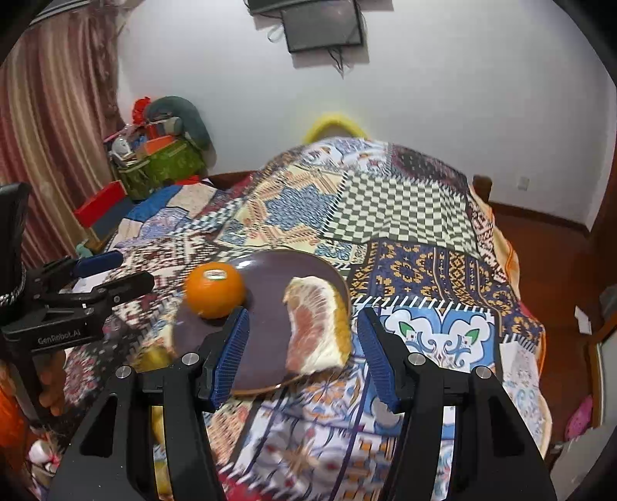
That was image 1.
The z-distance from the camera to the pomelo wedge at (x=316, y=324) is 0.192 metres.
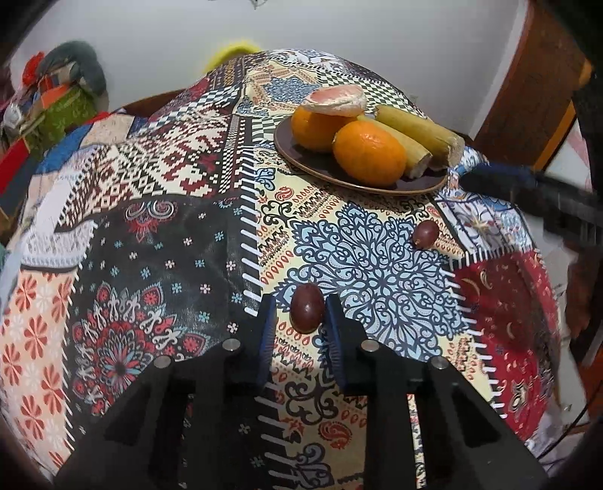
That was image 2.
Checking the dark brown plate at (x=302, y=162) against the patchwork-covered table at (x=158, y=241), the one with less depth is the patchwork-covered table.
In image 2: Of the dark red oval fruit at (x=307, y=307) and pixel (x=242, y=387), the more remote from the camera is the dark red oval fruit at (x=307, y=307).
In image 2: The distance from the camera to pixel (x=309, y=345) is 0.116 metres.
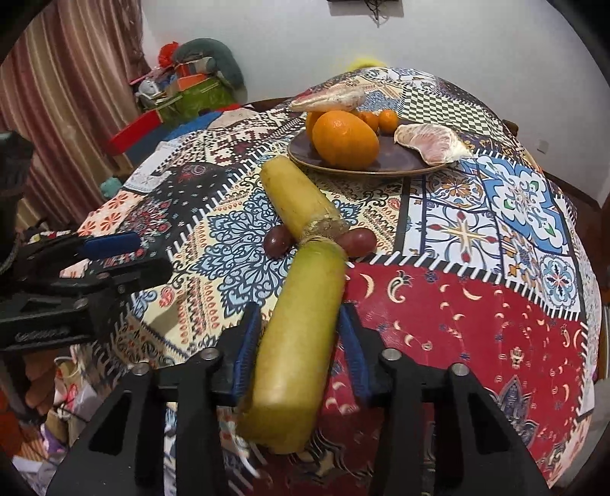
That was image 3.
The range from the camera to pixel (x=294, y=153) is 0.249 metres.
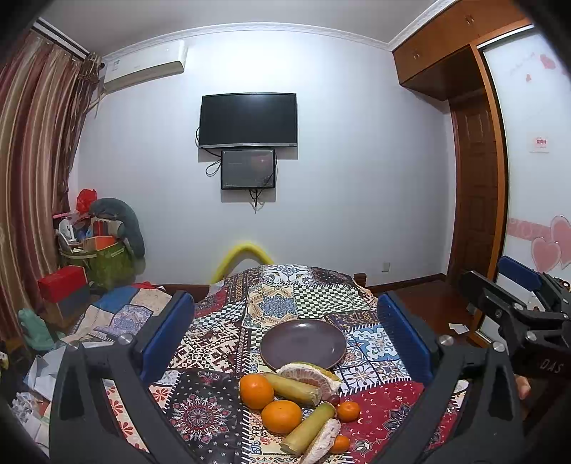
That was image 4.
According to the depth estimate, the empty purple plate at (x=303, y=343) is 0.479 metres from the camera.
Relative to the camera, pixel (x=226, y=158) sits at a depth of 1.483 metres.
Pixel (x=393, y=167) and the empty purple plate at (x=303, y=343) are 1.762 metres apart.
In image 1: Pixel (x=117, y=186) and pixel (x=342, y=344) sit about 1.228 metres from each other.
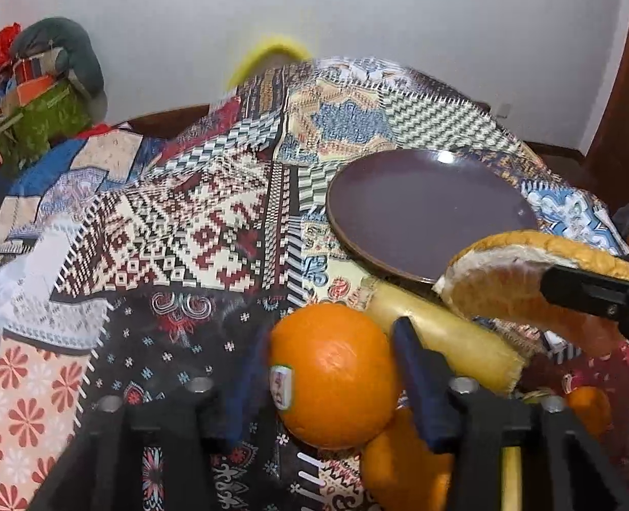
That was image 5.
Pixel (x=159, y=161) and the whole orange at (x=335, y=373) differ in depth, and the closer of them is the whole orange at (x=335, y=373).
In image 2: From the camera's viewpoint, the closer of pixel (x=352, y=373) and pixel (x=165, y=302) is pixel (x=352, y=373).
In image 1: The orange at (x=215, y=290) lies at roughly 0.225 metres from the camera.
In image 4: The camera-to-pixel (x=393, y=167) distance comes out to 1.732 metres.
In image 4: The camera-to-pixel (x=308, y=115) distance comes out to 1.564 metres.
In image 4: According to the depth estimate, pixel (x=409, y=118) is 1.667 metres from the camera.
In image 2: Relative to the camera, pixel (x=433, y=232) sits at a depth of 0.159 metres.
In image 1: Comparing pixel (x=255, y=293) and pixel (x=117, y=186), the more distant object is pixel (x=117, y=186).
